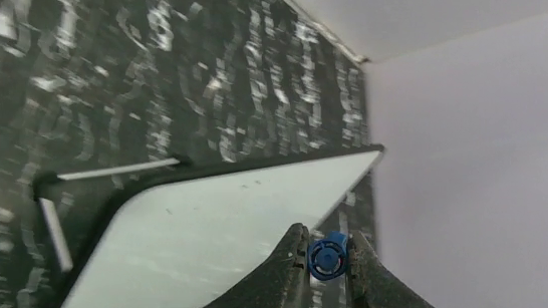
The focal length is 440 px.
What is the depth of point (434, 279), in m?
0.834
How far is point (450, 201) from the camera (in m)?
0.848
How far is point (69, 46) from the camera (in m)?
0.366
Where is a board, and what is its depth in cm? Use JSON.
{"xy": [207, 228], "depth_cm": 26.5}
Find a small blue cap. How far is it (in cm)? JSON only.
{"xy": [327, 254], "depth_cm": 11.7}
